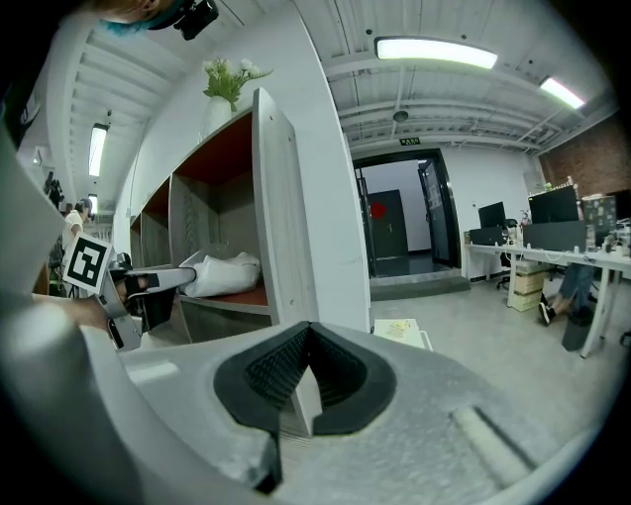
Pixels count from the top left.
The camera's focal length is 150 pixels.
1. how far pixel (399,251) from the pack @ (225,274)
383 centimeters
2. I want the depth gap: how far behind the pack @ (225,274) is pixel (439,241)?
253 centimeters
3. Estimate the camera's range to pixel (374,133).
208 centimeters
